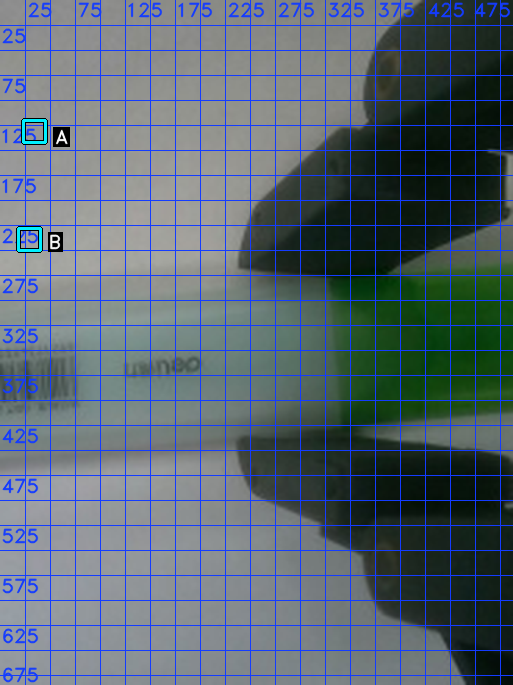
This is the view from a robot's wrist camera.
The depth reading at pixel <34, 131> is 4.6 in.
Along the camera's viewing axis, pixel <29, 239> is 4.5 in out.
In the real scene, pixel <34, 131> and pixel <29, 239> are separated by 0.8 in, point to point.
